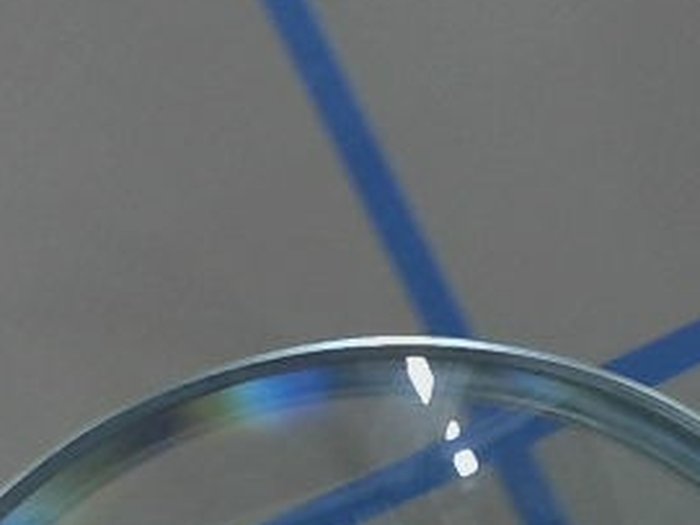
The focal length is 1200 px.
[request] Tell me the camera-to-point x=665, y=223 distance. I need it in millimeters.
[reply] Approx. 288 millimeters.
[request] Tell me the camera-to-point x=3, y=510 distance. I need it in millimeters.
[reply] Approx. 203 millimeters.
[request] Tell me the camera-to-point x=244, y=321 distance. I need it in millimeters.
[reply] Approx. 289 millimeters.
